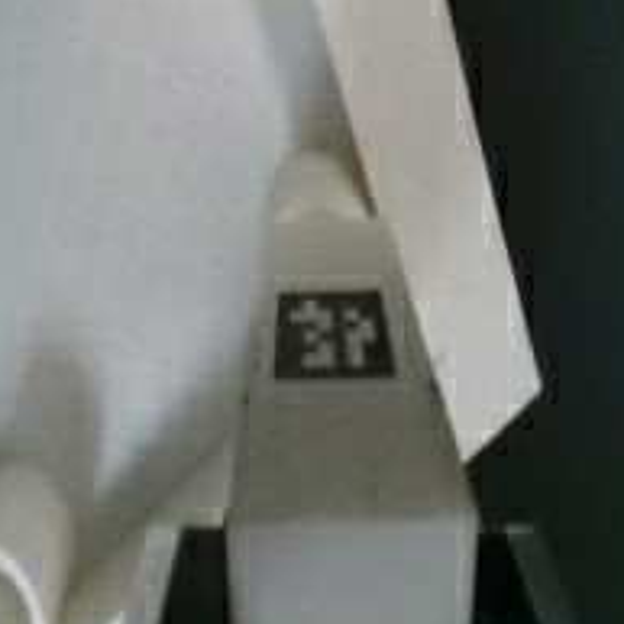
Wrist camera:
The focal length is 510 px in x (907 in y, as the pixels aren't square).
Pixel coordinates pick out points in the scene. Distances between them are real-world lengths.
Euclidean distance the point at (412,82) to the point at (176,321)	8.6 cm
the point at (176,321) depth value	16.5 cm
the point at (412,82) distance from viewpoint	12.6 cm
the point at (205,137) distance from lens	15.3 cm
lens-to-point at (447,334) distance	14.2 cm
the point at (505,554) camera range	8.8 cm
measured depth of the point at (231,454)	16.9 cm
